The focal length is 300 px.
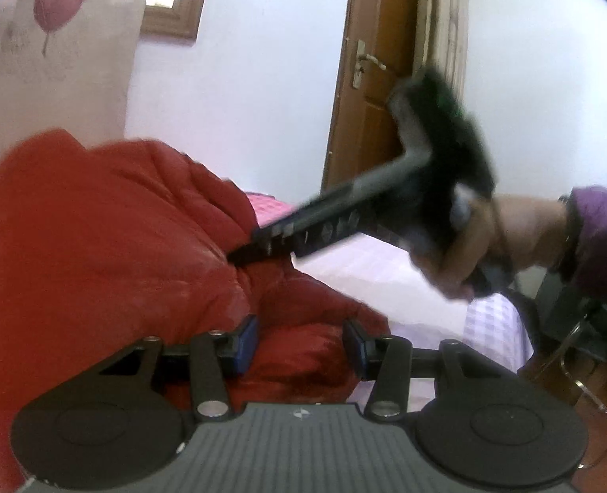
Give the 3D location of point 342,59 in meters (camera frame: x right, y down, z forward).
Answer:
(0.122, -0.586, 0.775)

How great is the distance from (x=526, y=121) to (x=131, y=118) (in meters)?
1.556

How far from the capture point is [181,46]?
17.23 inches

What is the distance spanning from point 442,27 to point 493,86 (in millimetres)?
412

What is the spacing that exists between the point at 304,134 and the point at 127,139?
48.8 centimetres

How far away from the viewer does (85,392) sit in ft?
0.172

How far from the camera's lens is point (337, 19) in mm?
691

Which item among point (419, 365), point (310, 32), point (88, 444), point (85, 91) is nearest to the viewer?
point (88, 444)

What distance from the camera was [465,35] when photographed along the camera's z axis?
38.90 inches

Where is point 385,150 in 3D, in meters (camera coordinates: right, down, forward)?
(0.335, -0.395, 1.124)

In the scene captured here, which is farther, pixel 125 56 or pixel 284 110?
pixel 284 110

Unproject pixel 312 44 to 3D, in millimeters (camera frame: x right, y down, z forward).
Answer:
(26, -559, 672)

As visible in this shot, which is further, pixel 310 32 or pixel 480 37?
pixel 480 37

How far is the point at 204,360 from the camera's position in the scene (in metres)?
0.080

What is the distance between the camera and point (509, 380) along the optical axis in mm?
60

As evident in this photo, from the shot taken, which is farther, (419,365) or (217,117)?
(217,117)

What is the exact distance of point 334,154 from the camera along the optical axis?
35.84 inches

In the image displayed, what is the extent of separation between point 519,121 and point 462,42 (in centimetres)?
47.1

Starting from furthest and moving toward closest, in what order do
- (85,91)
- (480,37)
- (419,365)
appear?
(480,37) → (85,91) → (419,365)

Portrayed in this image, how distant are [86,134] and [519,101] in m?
1.635

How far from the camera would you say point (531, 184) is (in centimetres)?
108.0

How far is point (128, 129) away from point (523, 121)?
155.5cm

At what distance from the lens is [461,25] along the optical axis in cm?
94.3
